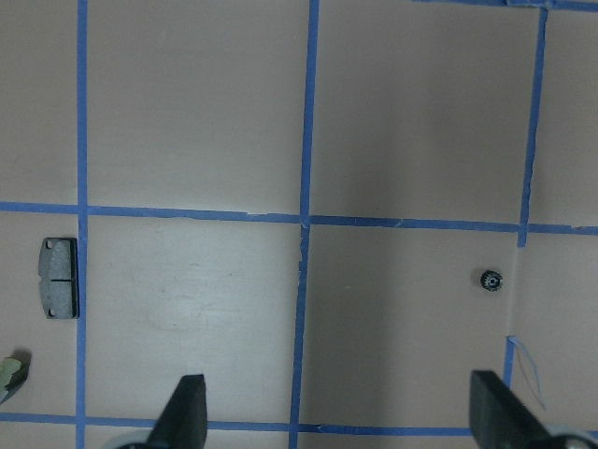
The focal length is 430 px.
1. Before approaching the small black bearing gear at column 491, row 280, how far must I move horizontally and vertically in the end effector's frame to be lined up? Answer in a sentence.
The sideways and vertical offset from the gripper's axis to the small black bearing gear at column 491, row 280 is 7.6 in to the right and 1.5 in down.
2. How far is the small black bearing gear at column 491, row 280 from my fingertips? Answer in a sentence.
Distance from the claw tips to the small black bearing gear at column 491, row 280 is estimated at 14.7 in.
